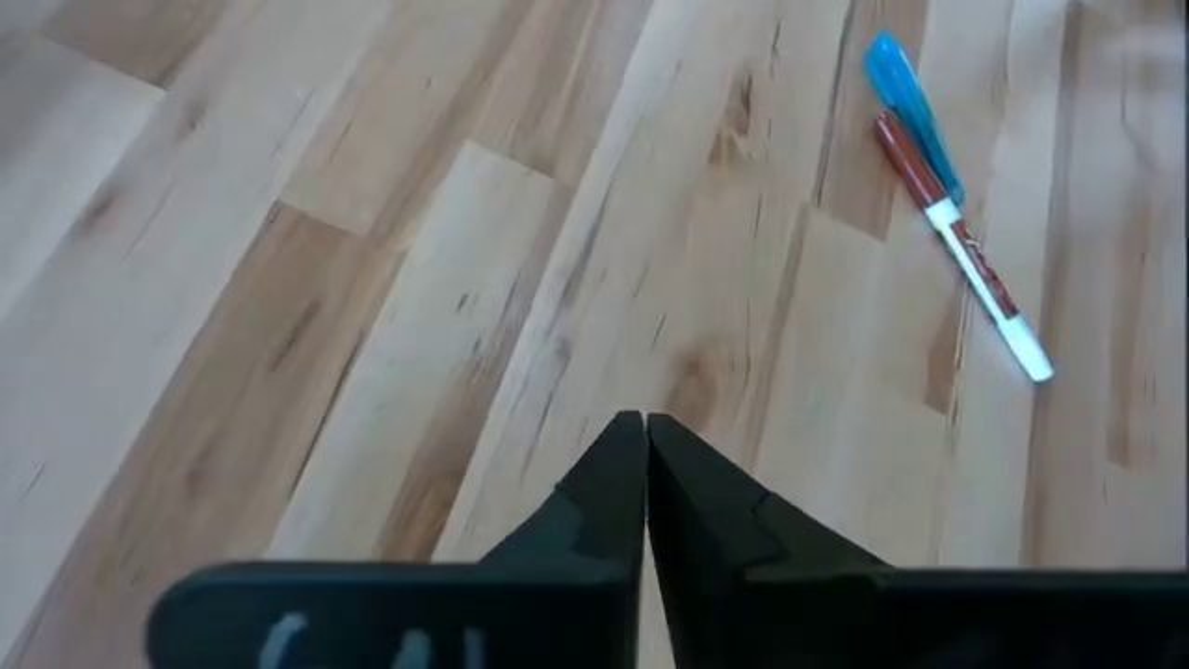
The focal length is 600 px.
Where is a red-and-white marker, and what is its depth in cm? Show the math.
Pixel: (926, 188)
Opposite edges: (879, 116), (1049, 378)
Size in pixels = sqrt((1049 - 879)**2 + (378 - 116)**2) = 312 px
Actual size ~ 13.8 cm
Depth = focal length * actual size / size in pixels = 600 * 13.8 / 312 = 26.5 cm
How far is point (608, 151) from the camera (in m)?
0.231
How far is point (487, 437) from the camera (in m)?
0.193
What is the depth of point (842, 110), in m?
0.272
